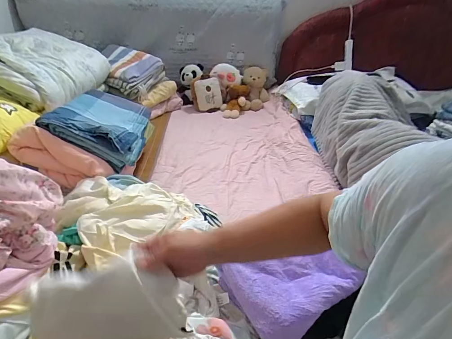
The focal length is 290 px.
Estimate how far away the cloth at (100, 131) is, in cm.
102.2
